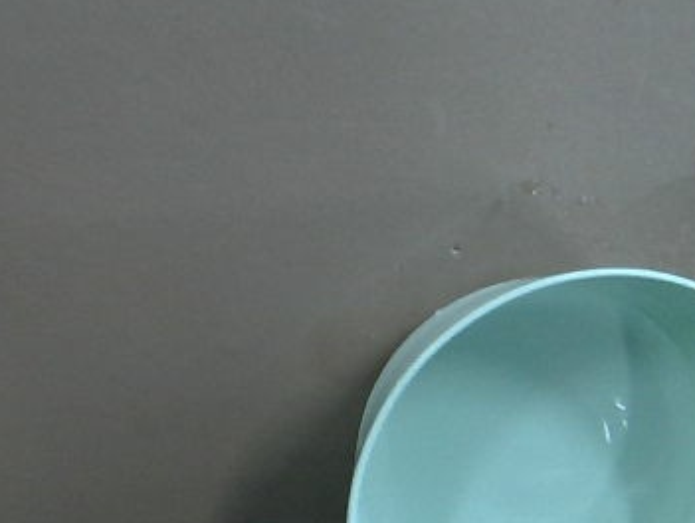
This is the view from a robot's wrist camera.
depth at the spot at pixel [648, 292] (meters): 0.239
distance from camera to the spot at pixel [684, 397] (meters): 0.264
the spot at pixel [78, 88] distance to camera (meters): 0.230
the spot at pixel [315, 127] depth (meters): 0.244
the spot at pixel [507, 16] camera depth (meters): 0.250
the spot at pixel [278, 290] distance from viewpoint (meters): 0.248
the spot at pixel [228, 135] distance from lens (meters): 0.240
